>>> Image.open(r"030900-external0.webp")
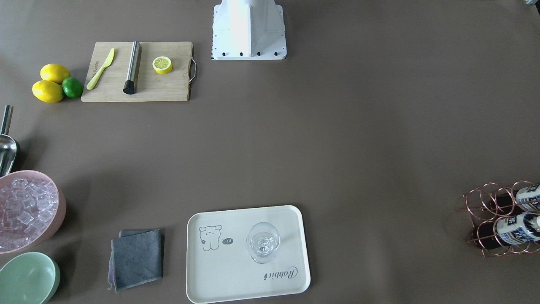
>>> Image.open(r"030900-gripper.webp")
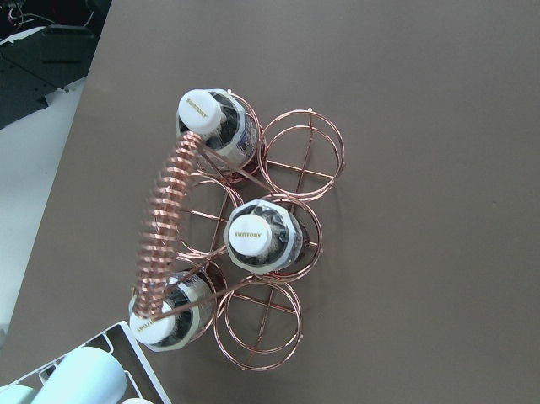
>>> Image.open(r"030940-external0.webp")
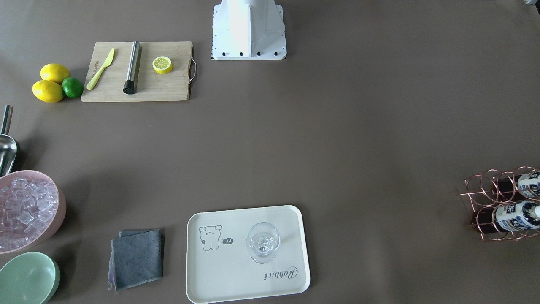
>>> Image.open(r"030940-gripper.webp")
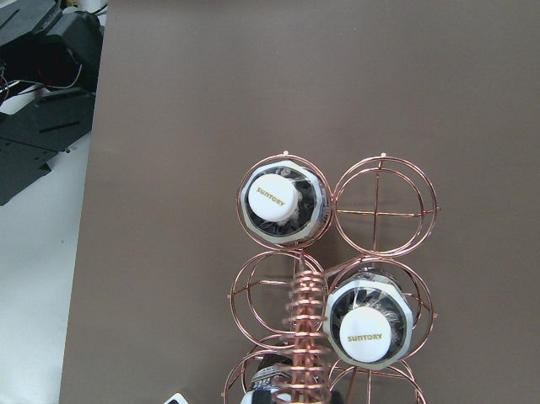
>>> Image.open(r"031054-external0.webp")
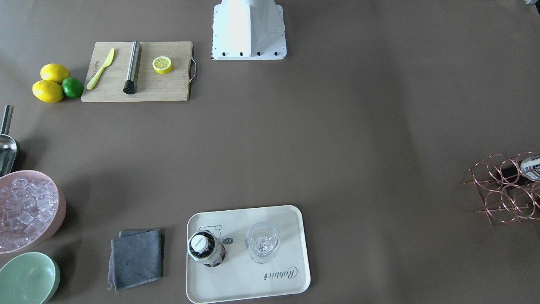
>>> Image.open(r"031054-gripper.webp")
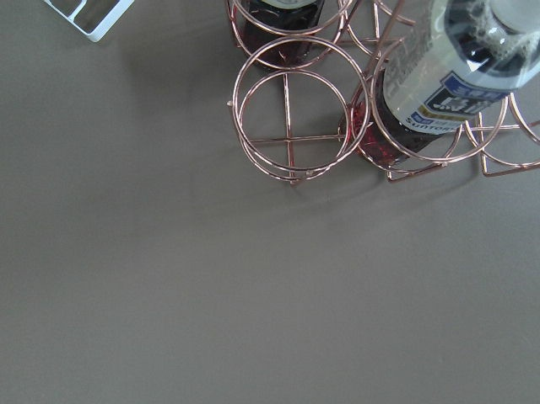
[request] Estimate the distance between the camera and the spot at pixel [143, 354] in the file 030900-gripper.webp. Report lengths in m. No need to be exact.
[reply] 0.51
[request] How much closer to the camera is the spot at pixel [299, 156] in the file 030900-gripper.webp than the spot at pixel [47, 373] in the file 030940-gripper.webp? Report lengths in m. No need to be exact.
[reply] 0.09
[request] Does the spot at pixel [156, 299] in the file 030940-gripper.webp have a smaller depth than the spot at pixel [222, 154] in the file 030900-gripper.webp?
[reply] No.
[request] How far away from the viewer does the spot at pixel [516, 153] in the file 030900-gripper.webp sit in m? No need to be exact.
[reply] 0.48
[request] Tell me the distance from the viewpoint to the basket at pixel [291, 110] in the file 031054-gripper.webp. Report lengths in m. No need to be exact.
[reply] 0.36
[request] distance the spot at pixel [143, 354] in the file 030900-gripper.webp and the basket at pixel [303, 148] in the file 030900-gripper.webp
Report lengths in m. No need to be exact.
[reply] 0.34
